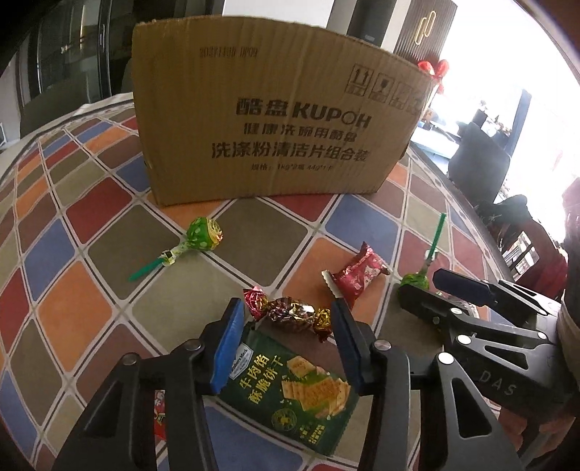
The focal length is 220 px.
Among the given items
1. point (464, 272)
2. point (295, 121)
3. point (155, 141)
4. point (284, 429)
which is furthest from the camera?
point (464, 272)

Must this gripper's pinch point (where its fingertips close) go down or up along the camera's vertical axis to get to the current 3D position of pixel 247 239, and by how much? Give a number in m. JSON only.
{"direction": "up", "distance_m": 0.040}

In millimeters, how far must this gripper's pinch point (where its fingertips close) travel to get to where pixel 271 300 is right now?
16

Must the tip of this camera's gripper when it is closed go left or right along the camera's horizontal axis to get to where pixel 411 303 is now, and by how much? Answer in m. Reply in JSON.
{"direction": "right", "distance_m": 0.080}

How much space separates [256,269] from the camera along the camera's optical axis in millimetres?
155

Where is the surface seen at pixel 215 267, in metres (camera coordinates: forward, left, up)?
(0.149, 0.050, -0.015)

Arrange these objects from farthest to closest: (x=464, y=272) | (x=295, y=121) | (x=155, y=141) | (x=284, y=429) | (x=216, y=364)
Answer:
1. (x=464, y=272)
2. (x=295, y=121)
3. (x=155, y=141)
4. (x=284, y=429)
5. (x=216, y=364)

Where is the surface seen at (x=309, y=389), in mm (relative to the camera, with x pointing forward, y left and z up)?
(102, -12, -77)

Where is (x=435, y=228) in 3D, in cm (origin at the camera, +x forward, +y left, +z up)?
(23.1, -18.2, 2.2)

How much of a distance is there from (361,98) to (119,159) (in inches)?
10.64

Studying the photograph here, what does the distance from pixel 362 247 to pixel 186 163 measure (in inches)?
5.82

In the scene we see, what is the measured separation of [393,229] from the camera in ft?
0.69

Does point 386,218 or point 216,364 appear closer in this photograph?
point 216,364

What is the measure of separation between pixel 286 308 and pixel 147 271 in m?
0.10

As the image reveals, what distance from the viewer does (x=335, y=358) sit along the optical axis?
0.13 meters

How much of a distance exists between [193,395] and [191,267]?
0.11 metres

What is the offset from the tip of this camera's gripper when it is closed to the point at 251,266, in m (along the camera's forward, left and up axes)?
(0.025, 0.026, 0.021)

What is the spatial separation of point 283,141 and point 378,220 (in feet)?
0.41

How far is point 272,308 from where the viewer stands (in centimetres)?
12.6

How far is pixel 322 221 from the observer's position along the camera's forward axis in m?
0.20

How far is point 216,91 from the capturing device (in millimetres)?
103

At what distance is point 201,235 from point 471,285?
0.20 m

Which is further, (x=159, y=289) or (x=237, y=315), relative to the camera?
(x=159, y=289)

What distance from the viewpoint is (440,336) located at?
0.15m

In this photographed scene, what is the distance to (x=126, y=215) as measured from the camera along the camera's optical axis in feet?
0.52

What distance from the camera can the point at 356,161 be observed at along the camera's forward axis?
18.4cm
